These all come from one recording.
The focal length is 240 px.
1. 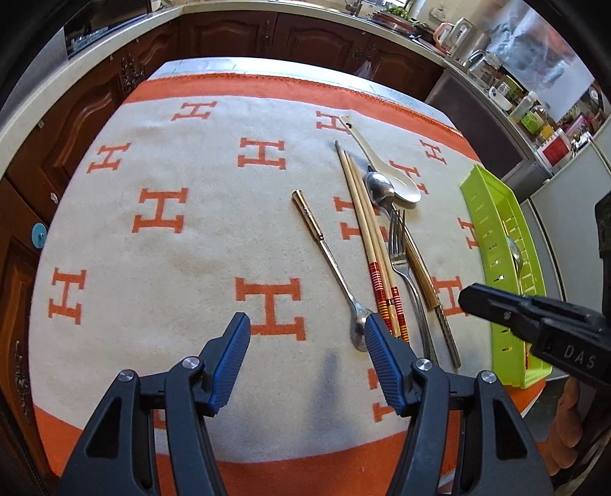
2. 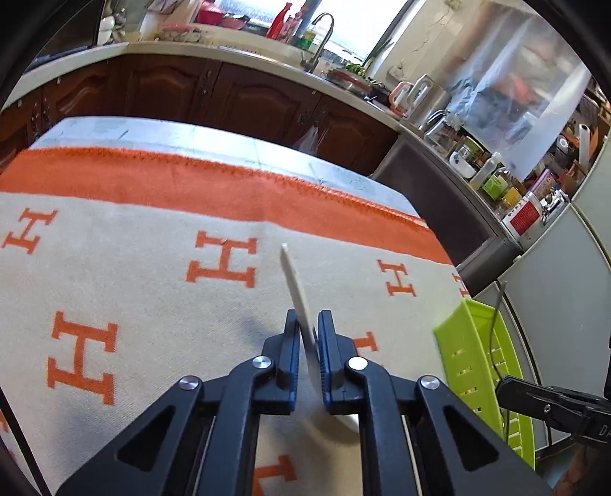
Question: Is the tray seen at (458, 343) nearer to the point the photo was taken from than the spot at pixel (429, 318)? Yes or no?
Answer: yes

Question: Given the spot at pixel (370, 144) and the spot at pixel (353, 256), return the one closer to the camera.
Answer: spot at pixel (353, 256)

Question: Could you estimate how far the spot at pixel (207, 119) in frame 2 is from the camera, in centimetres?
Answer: 64.2

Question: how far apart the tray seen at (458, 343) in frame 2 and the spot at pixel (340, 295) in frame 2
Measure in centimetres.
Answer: 12.3

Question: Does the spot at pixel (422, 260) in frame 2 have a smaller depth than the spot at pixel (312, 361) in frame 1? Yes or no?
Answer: no

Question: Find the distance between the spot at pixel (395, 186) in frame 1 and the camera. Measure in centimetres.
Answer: 23.0

